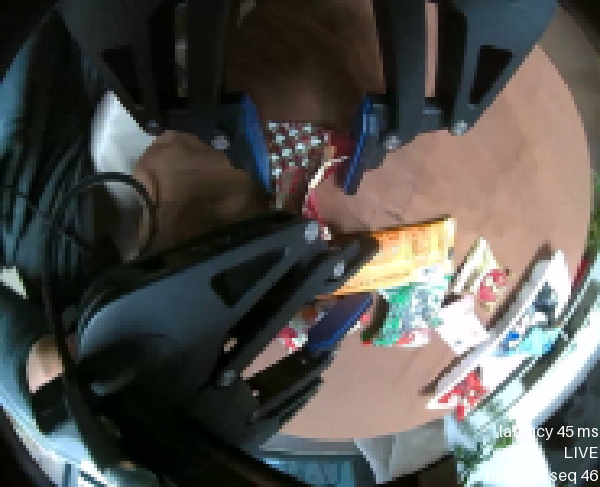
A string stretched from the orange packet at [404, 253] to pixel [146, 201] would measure 183 millimeters.
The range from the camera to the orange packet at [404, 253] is 153 millimeters.
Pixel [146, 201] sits 130 millimeters from the camera.
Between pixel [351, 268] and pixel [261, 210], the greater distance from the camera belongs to pixel [261, 210].
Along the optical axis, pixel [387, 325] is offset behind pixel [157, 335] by 136 millimeters.
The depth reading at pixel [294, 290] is 81 millimeters.
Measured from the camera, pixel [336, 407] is 259 millimeters away.
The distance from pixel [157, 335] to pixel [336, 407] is 304 millimeters.
